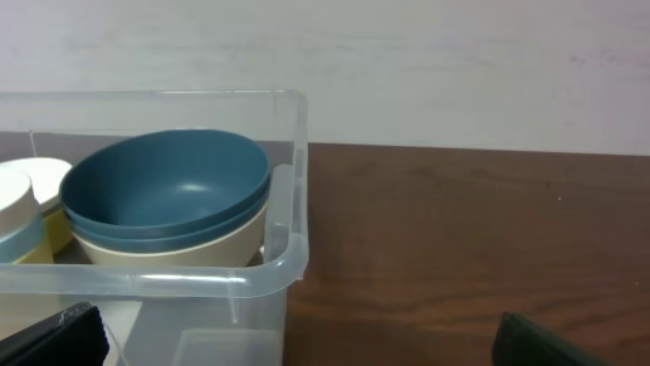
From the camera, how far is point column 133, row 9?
Roughly 53.6 centimetres
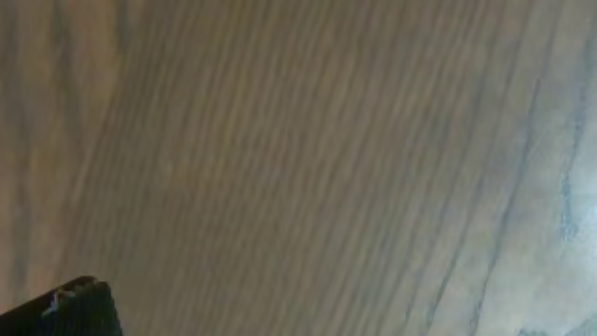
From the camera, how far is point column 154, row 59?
Roughly 23.2 centimetres
